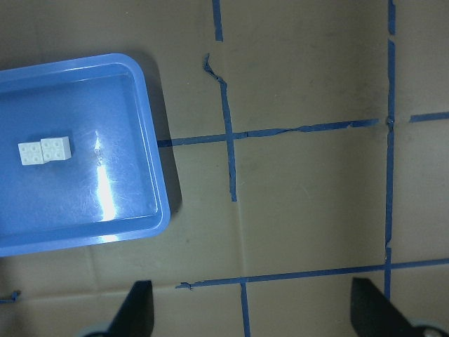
**Determine the physical width of the block seen at (30, 151). Tell me briefly.**
The real-world width of the block seen at (30, 151) is close to 0.032 m.

**What's the distance to the block seen at (30, 151) from the camera position? Tell me briefly.**
The camera sees the block seen at (30, 151) at a depth of 0.472 m.

